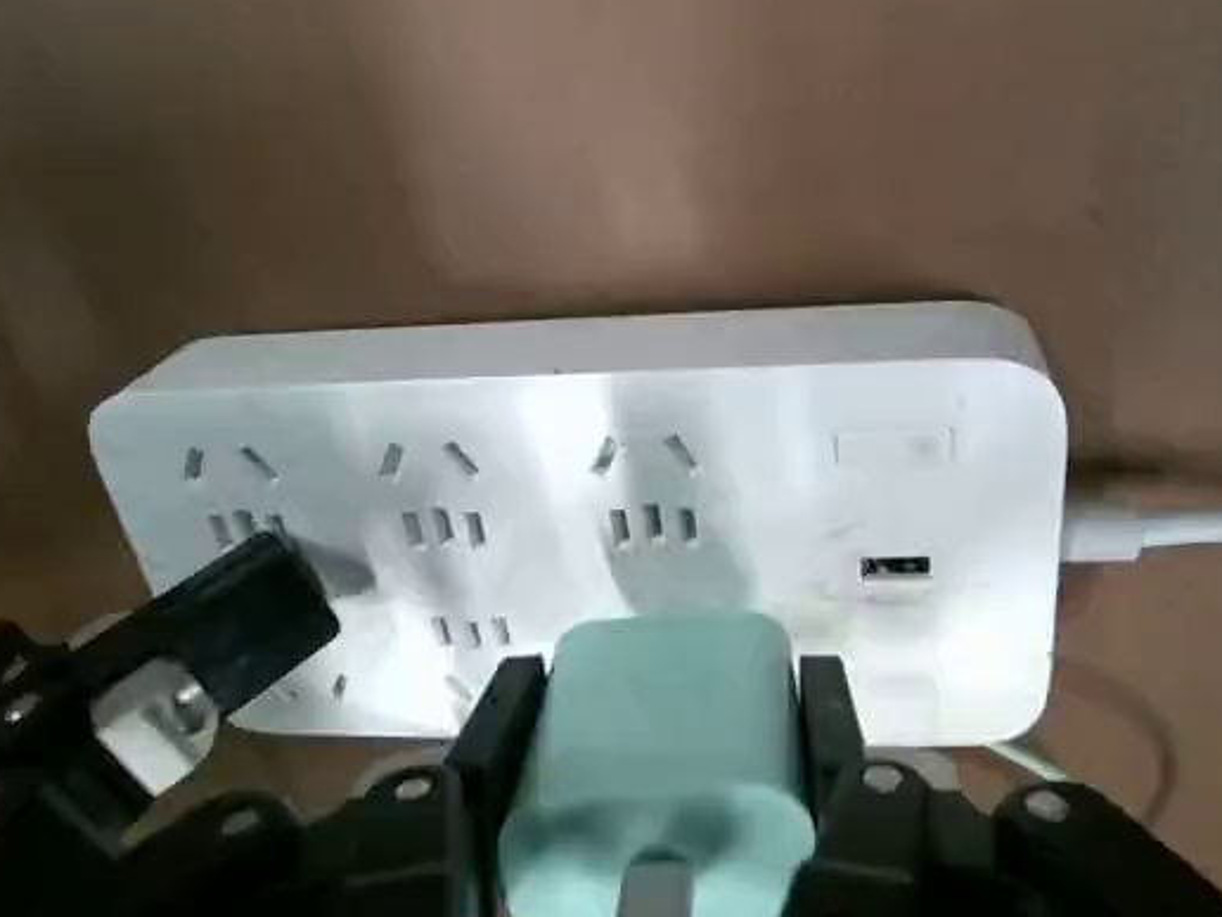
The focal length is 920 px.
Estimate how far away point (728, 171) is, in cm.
16.9
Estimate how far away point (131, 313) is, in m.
0.191
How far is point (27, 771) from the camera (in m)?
0.133
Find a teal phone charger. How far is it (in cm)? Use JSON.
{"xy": [657, 726], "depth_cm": 12.8}
